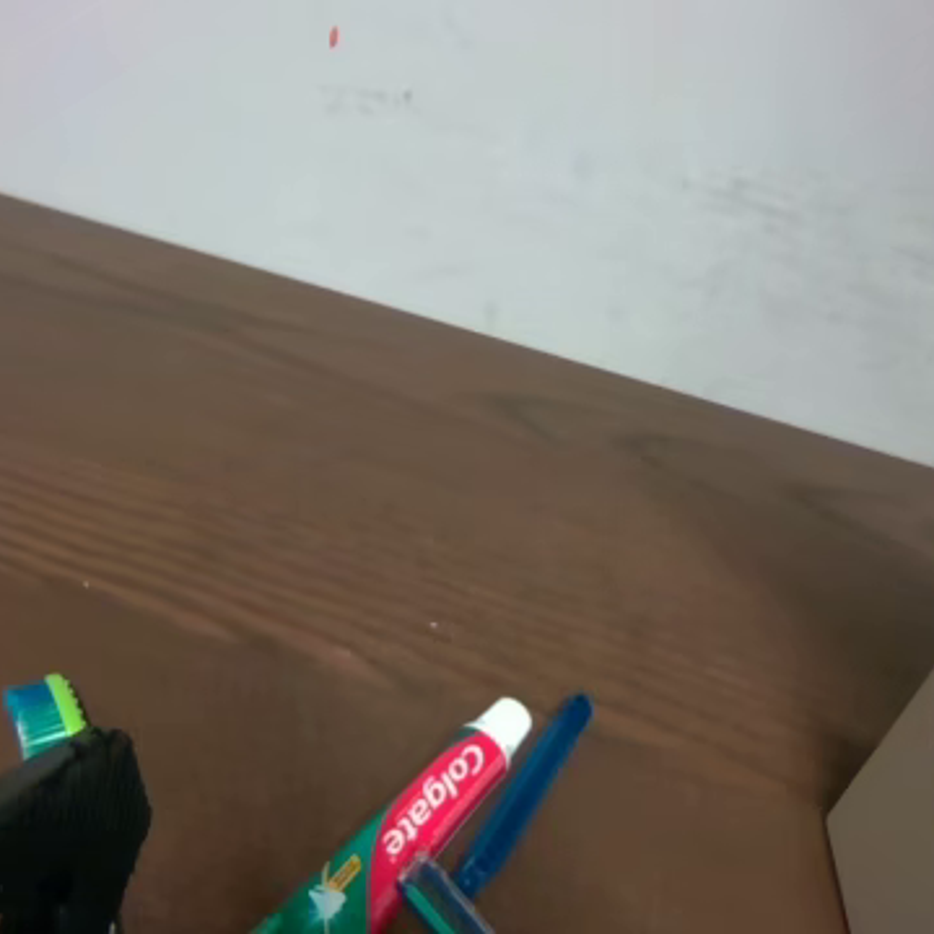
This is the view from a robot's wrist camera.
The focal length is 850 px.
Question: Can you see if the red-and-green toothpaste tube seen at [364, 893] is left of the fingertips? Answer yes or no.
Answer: Yes

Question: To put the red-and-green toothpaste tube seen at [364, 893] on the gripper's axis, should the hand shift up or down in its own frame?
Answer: Down

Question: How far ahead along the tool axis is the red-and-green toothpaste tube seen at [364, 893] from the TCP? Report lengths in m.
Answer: 0.088 meters

